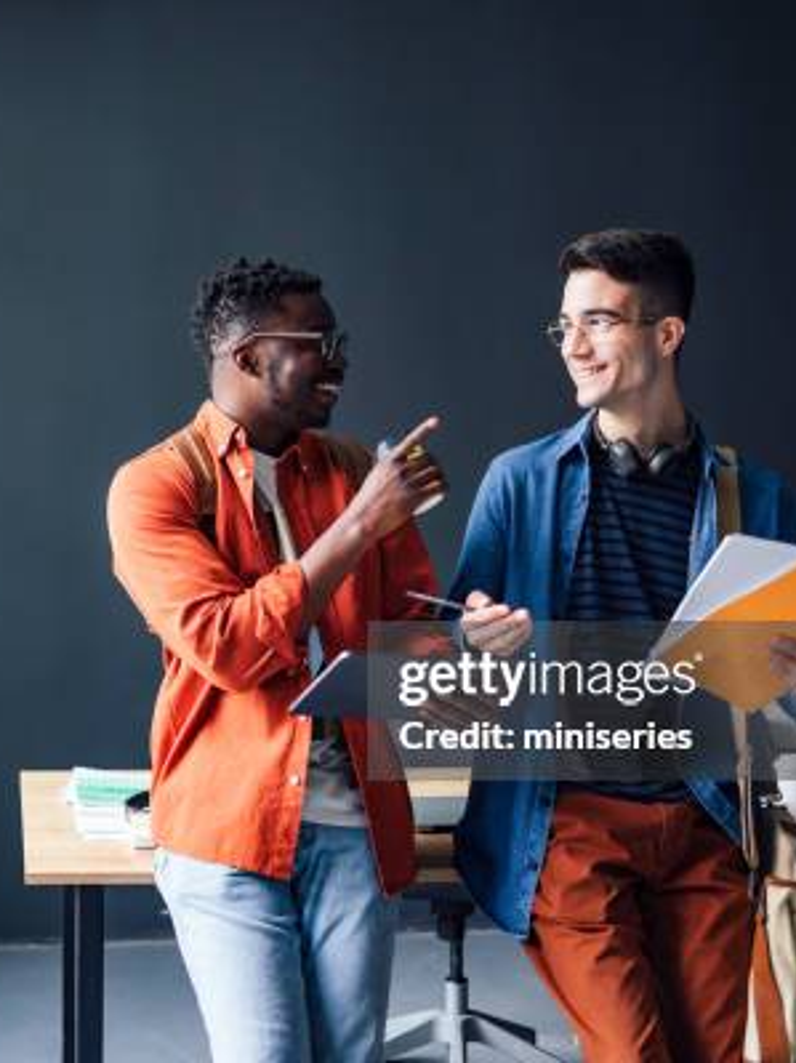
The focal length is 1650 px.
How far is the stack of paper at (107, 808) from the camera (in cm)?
318.1
